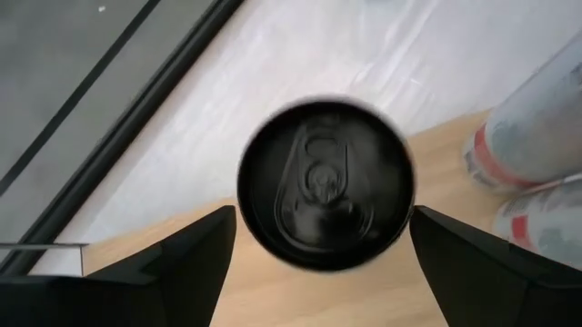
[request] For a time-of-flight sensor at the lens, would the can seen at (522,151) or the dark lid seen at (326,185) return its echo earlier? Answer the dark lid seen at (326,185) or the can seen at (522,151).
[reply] the dark lid
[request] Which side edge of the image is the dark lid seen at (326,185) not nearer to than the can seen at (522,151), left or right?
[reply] right
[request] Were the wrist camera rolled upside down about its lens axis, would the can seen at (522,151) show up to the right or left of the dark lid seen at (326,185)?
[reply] left
